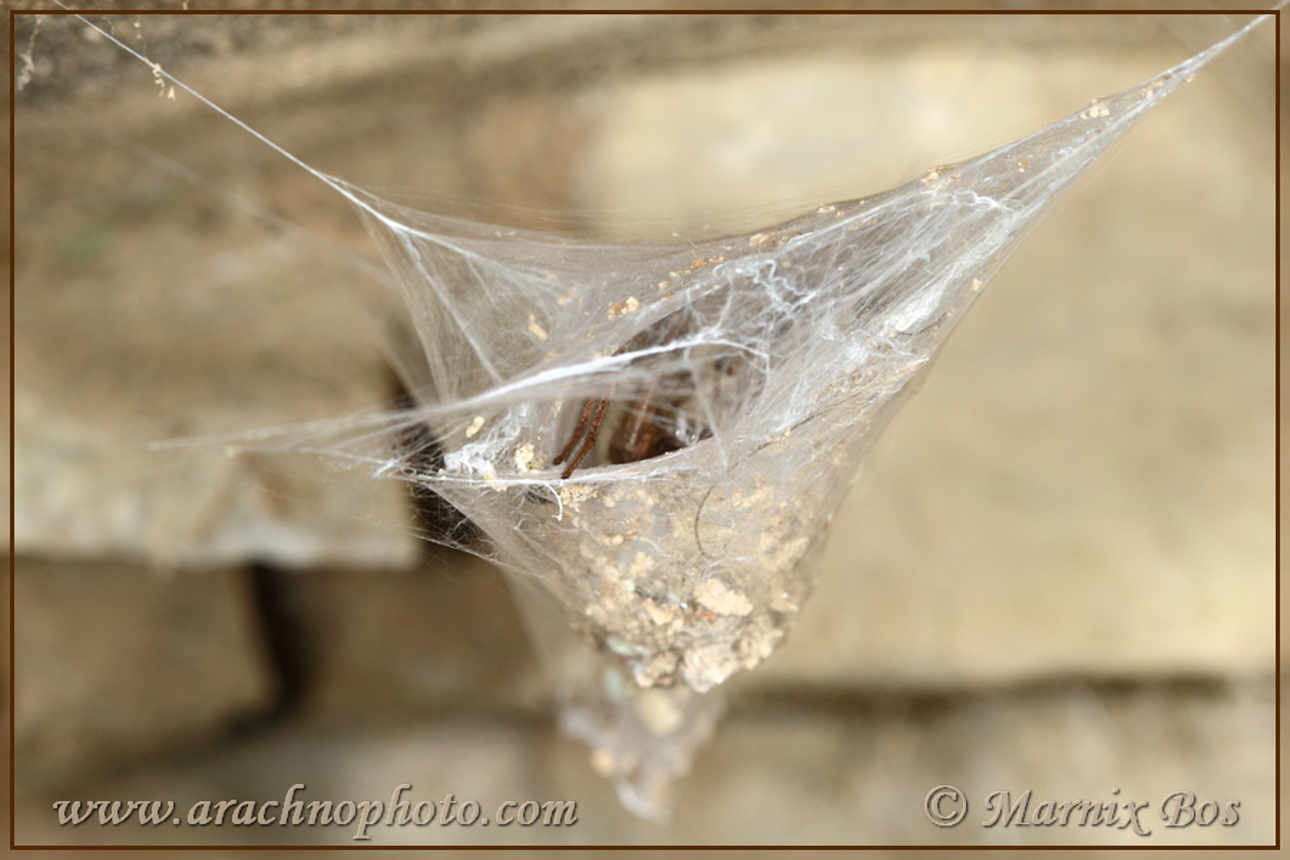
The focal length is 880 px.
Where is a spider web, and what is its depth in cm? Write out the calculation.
Location: (677, 414)
Opposite edges: (462, 543), (1244, 27)
Size in pixels = sqrt((1244 - 462)**2 + (543 - 27)**2) = 937 px
Physical size ~ 6.5 cm
Depth = focal length * physical size / size in pixels = 880 * 6.5 / 937 = 6.1 cm
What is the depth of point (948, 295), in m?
0.057
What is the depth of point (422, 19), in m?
0.096
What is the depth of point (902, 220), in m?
0.057
